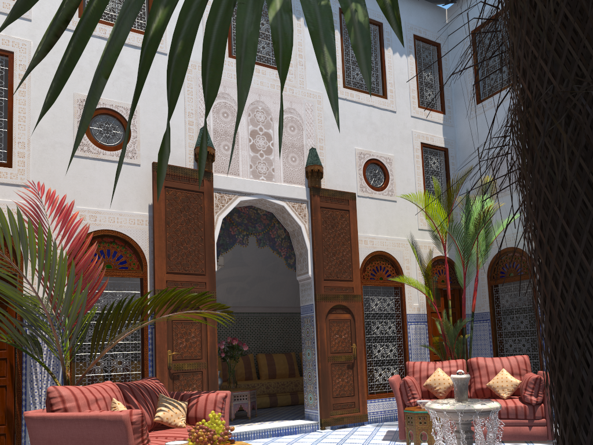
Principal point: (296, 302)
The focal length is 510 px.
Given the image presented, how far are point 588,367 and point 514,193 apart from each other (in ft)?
19.5

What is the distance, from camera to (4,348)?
12.9ft

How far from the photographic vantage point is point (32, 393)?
3.92m

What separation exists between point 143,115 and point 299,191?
5.50 ft

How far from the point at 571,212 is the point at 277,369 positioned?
6857mm

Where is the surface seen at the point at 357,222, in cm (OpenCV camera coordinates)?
(66, -88, 556)

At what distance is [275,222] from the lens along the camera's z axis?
544 centimetres

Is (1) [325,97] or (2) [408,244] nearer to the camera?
(1) [325,97]

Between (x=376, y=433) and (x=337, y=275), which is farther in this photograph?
(x=337, y=275)

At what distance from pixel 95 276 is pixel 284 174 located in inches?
98.2

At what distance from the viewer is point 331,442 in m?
4.45

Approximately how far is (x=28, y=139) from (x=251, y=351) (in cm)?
413

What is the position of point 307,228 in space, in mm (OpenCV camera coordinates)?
(112, -776, 5313)

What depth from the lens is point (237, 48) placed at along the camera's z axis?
145 centimetres

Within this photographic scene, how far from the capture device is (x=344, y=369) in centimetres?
530

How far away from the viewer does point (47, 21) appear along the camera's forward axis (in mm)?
4269

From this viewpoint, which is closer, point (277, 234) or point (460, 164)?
point (277, 234)

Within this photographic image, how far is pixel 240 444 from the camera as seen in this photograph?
9.07 ft

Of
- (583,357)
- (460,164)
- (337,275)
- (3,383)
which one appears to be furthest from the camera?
(460,164)

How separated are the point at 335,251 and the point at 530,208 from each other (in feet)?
16.0

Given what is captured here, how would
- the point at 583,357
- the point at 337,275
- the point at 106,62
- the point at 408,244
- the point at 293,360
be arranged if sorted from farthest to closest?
the point at 293,360 → the point at 408,244 → the point at 337,275 → the point at 106,62 → the point at 583,357

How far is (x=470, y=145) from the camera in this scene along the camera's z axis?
21.0 feet

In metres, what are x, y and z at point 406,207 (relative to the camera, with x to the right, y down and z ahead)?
(1.31, -1.13, 6.04)
